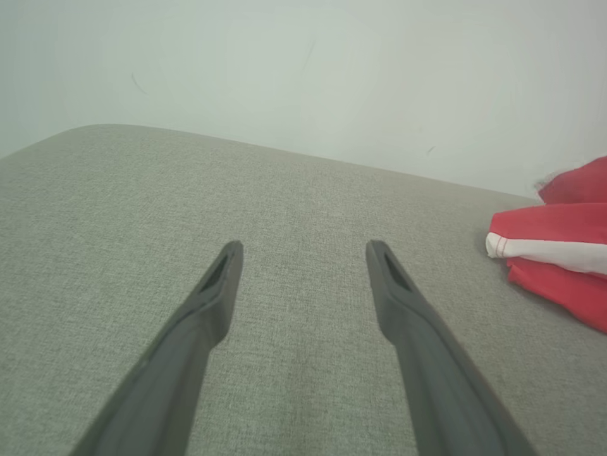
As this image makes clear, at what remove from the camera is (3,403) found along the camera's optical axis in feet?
0.47

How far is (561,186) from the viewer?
313 millimetres

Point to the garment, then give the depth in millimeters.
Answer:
[598,240], 237 millimeters

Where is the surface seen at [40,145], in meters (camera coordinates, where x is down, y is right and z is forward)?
(-0.104, -0.328, 0.372)

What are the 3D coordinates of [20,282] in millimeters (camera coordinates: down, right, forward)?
(36, -190, 196)

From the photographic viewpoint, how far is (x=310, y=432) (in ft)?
0.52

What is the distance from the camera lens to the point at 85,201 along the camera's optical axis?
0.898ft

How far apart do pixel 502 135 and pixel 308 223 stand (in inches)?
20.53

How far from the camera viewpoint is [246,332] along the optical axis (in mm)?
195

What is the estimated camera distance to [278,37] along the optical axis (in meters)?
0.54

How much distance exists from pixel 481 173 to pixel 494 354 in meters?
0.53

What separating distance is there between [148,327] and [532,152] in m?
0.73

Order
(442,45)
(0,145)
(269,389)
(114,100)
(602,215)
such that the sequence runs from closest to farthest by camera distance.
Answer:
(269,389), (602,215), (442,45), (114,100), (0,145)

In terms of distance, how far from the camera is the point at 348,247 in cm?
27.3

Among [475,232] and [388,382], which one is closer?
[388,382]

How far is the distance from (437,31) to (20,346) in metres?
0.66

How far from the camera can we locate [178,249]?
24.0 centimetres

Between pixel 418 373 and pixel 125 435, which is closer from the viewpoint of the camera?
pixel 125 435
